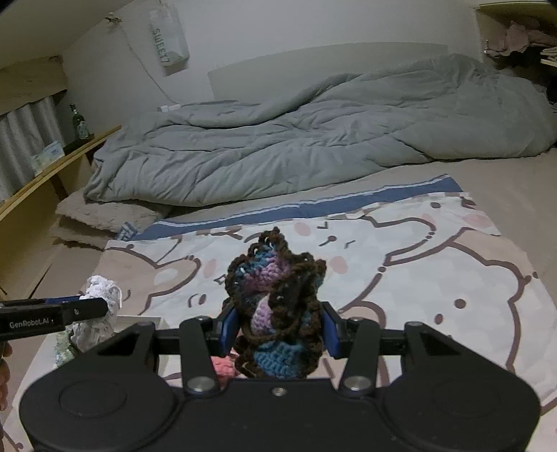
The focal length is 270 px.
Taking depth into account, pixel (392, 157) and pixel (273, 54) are 72.7 centimetres apart.
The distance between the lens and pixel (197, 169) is 77.0 centimetres.
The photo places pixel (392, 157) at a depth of 70.5 centimetres.
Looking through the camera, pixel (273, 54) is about 100.6 centimetres away.
